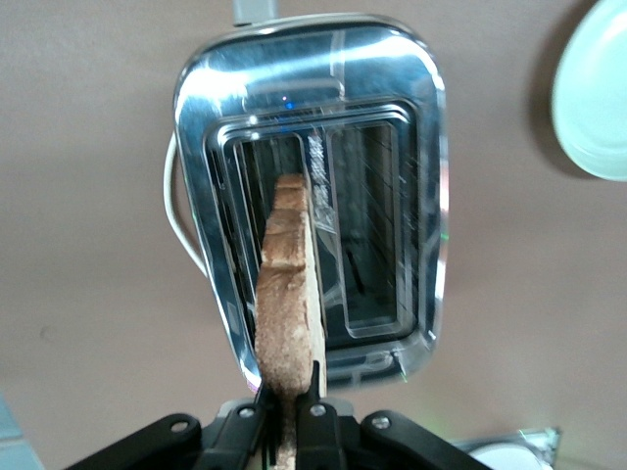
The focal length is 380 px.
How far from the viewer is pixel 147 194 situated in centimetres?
39.3

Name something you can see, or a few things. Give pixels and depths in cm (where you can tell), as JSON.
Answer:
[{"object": "toaster", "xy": [311, 200]}, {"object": "toast slice", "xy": [290, 309], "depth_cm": 13.2}]

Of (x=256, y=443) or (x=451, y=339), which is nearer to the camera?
(x=256, y=443)

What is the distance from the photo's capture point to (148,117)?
1.192ft

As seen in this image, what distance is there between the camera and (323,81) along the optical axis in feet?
0.637

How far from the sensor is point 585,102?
380 mm

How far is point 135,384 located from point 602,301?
621 mm

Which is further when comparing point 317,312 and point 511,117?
point 511,117

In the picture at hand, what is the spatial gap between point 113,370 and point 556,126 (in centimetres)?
58.2

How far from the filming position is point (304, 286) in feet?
0.454

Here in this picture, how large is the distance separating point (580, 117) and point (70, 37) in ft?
1.622

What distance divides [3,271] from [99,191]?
0.497ft

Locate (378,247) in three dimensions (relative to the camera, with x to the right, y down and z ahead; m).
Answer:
(0.042, 0.005, 0.259)

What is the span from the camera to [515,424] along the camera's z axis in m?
0.576

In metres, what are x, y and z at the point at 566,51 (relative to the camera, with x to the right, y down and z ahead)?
(0.232, -0.174, 0.348)

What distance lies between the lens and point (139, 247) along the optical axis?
1.365 ft

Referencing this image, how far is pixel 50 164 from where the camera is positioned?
374 millimetres

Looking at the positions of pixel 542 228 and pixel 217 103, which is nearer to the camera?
pixel 217 103
